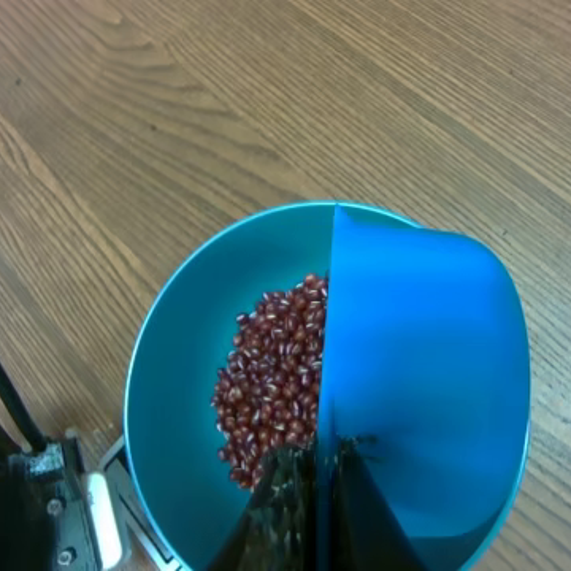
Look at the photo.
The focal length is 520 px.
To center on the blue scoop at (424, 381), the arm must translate right.
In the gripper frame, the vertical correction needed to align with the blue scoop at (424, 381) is 12 mm up.
